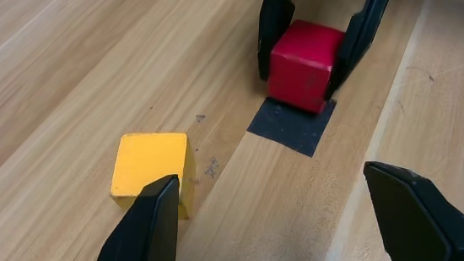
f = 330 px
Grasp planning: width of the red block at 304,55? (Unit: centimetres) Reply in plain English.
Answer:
The real width of the red block at 304,55 is roughly 3.9 centimetres.
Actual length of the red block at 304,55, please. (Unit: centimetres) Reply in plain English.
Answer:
The overall length of the red block at 304,55 works out to 5.5 centimetres.
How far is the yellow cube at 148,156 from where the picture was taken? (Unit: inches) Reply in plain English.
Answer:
The yellow cube at 148,156 is at a depth of 7.2 inches.
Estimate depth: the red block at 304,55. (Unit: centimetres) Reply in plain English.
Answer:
From the viewpoint of this photo, the red block at 304,55 is 20.9 centimetres away.
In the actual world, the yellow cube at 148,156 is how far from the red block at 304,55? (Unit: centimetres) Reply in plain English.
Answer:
The distance of the yellow cube at 148,156 from the red block at 304,55 is about 11.4 centimetres.
